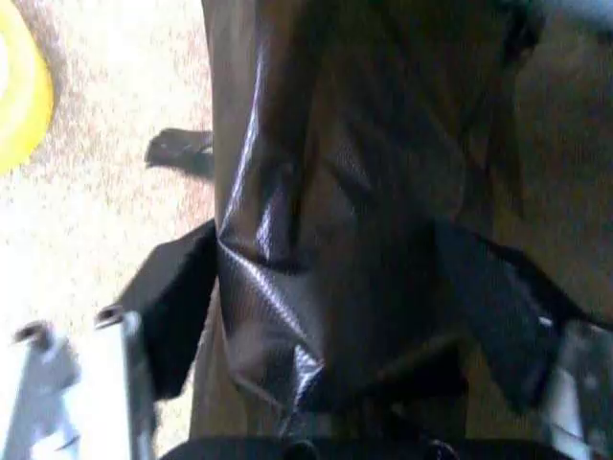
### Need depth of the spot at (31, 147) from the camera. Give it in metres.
0.264 metres.

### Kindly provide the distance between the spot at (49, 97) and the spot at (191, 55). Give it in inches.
5.2 inches.

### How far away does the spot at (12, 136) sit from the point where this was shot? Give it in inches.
9.5 inches.

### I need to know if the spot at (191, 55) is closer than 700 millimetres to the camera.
Yep.

